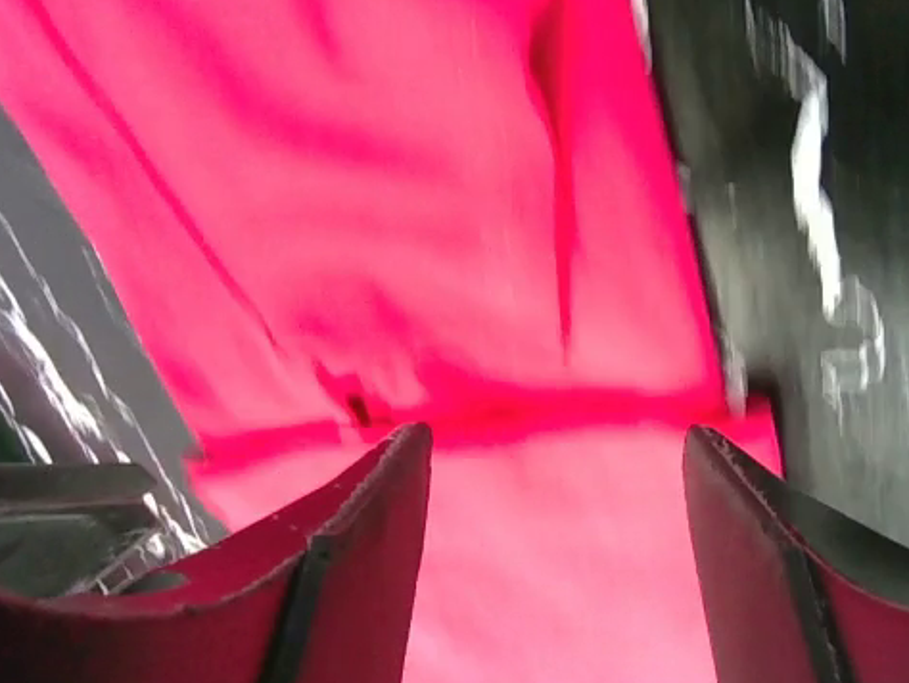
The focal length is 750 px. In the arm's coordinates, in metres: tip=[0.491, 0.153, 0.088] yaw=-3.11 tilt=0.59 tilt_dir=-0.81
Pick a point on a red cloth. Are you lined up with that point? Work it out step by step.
Red cloth: at (340, 116)
Going straight down, the gripper lands at: (656, 321)
Gap right in the picture ≈ -0.091 m
Gap up in the picture ≈ 0.050 m
Picture right, in the arm's axes = (cos(yaw), sin(yaw)) = (cos(-3.11), sin(-3.11)) = (-1.000, -0.032)
Picture up, in the arm's axes = (-sin(yaw), cos(yaw)) = (0.032, -1.000)
Move = gap right * picture right + gap up * picture up = -0.091 * (-1.000, -0.032) + 0.050 * (0.032, -1.000) = (0.093, -0.047) m
Target = tip + move = (0.491, 0.153) + (0.093, -0.047) = (0.584, 0.106) m
Distance to move = sqrt(0.093^2 + (-0.047)^2) = 0.104 m
Lined up (within 0.02 m)? 0.104 >= 0.02, so no
